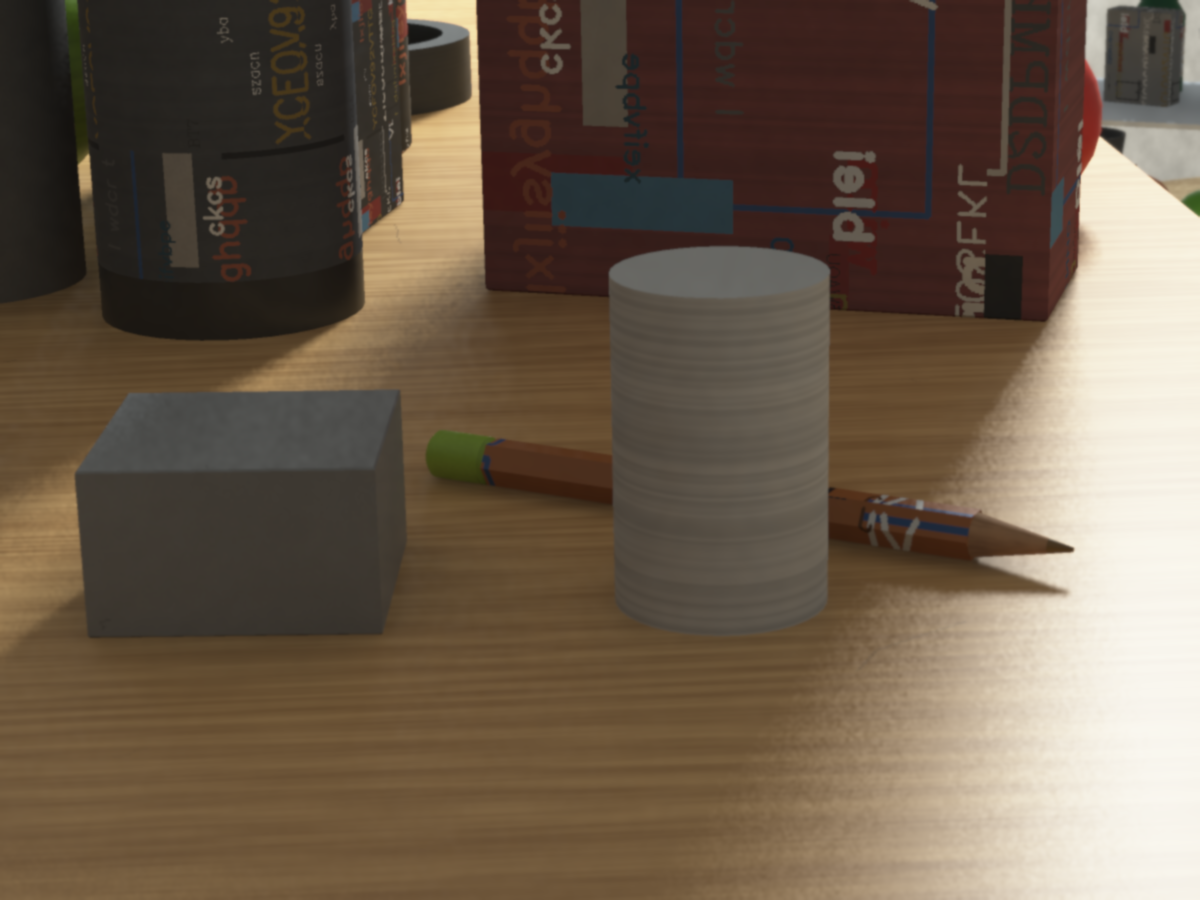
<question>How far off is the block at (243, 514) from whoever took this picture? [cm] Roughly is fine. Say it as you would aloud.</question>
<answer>forty-six centimetres</answer>
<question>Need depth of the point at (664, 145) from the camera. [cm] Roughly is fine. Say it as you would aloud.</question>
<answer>sixty-eight centimetres</answer>
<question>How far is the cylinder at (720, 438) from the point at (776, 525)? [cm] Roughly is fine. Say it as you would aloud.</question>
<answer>two centimetres</answer>
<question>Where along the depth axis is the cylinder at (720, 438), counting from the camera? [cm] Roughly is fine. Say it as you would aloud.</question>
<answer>forty-five centimetres</answer>
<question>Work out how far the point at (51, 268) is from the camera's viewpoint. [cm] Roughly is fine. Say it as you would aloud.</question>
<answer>seventy-one centimetres</answer>
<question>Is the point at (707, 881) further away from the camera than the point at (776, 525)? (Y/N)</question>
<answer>N</answer>
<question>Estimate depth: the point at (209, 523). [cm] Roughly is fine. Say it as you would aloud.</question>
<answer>forty-six centimetres</answer>
